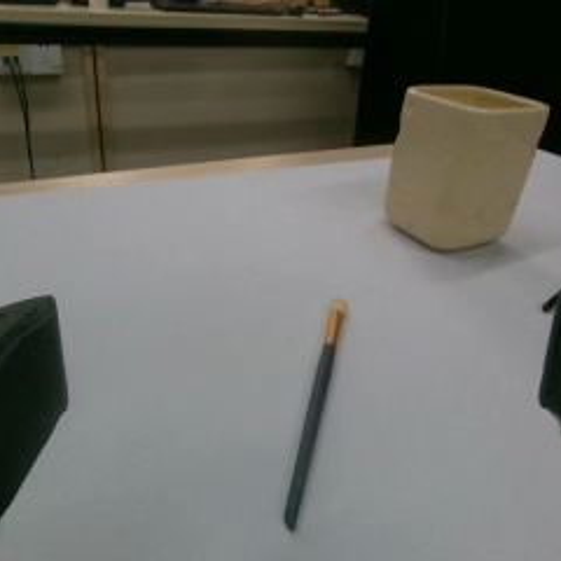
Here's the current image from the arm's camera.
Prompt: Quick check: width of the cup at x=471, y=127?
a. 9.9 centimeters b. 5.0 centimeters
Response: a. 9.9 centimeters

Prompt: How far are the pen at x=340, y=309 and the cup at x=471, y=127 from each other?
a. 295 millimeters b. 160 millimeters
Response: b. 160 millimeters

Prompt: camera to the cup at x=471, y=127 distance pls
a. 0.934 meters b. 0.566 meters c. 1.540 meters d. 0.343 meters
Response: d. 0.343 meters

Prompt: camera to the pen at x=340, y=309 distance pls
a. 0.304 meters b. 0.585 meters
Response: a. 0.304 meters

